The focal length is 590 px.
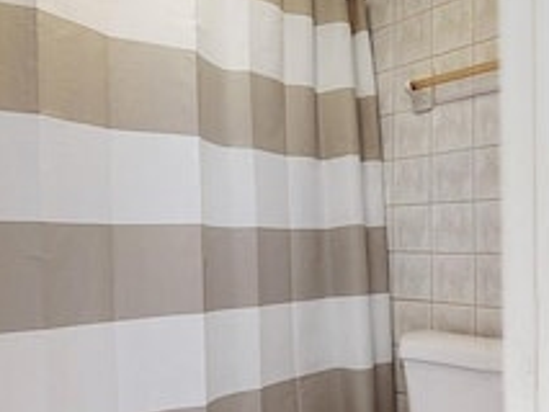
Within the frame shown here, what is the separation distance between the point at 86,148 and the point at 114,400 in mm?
513

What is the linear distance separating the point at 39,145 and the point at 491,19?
111 cm

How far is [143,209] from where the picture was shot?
51.8 inches

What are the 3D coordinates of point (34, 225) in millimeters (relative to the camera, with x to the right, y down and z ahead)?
(-426, 42, 1179)

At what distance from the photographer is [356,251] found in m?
1.69

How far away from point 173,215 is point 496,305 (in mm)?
830

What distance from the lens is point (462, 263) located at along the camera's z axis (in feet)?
5.02

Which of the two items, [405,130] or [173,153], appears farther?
[405,130]

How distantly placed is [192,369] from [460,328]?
71 cm

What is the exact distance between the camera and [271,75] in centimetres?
160

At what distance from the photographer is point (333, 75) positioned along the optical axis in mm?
1705

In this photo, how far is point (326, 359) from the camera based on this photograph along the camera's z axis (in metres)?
1.65

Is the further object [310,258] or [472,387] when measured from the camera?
[310,258]

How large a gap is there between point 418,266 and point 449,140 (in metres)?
0.38

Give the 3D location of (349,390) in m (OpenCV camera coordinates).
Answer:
(0.23, 0.54, 1.66)

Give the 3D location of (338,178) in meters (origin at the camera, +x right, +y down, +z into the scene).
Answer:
(0.20, -0.07, 1.69)

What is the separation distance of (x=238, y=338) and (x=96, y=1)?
807 millimetres

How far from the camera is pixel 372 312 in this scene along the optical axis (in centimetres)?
171

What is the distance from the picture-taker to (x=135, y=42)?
1.33 metres

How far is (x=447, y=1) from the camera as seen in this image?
5.26ft

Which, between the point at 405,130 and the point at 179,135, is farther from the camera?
the point at 405,130
